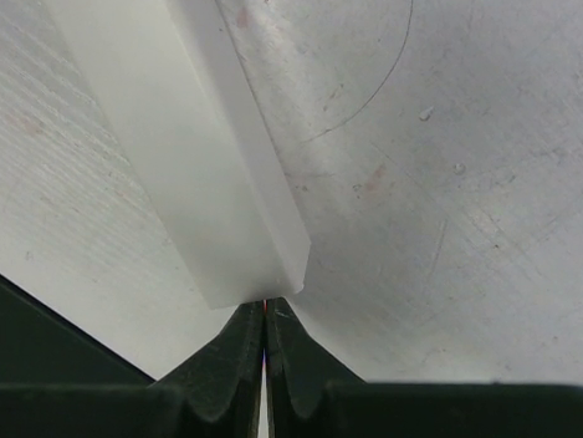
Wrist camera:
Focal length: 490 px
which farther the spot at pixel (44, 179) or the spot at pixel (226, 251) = spot at pixel (44, 179)
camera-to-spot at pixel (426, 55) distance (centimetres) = 11.7
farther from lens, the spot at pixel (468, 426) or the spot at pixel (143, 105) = spot at pixel (143, 105)
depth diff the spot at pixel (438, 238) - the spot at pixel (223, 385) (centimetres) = 6.3
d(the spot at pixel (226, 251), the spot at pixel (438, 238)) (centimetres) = 6.1
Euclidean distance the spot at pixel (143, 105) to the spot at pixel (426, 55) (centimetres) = 6.6
